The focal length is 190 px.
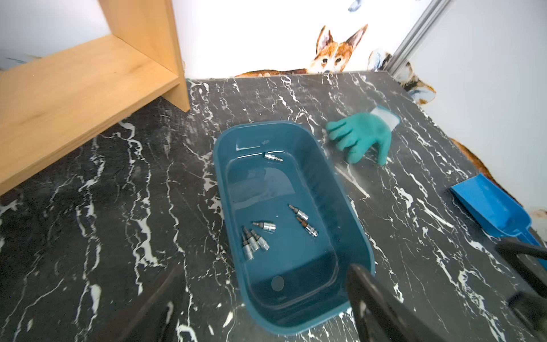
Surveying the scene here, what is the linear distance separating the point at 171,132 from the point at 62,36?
223mm

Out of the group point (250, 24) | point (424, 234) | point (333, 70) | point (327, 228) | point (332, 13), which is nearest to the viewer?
point (327, 228)

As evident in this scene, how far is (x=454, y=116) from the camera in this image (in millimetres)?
524

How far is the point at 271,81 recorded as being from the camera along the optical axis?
1.519ft

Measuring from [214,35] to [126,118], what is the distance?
229 mm

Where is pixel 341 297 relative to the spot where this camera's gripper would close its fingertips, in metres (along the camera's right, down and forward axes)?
(0.085, 0.091, 0.125)

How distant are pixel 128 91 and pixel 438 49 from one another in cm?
76.0

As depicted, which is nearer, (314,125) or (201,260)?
(201,260)

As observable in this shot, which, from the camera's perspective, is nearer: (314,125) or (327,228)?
(327,228)

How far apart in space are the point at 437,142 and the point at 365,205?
0.307 meters

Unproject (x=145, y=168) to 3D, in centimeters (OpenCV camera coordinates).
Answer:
(-18.8, 0.3, 29.5)

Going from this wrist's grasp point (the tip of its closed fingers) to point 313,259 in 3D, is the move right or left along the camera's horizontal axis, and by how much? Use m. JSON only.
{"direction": "right", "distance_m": 0.065}

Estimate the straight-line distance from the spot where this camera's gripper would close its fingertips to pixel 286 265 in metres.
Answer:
0.184

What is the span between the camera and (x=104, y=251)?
0.766 feet

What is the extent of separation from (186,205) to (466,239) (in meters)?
0.491

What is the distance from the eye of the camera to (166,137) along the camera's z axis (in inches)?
12.96

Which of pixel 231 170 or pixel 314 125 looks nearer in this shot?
pixel 231 170

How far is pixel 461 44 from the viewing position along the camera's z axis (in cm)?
49.5

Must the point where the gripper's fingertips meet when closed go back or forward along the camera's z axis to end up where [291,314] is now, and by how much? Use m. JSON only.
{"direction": "forward", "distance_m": 0.127}

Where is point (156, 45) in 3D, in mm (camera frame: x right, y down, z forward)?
(-166, -170, 286)

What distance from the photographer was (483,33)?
45.9 cm

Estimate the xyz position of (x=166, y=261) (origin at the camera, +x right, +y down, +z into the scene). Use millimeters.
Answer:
(-127, 112, 240)

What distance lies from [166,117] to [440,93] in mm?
716

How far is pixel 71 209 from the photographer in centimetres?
24.9

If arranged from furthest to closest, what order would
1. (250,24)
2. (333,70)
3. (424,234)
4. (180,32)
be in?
(333,70), (250,24), (180,32), (424,234)

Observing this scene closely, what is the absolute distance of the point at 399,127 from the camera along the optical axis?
0.475 meters

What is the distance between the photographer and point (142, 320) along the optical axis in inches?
2.52
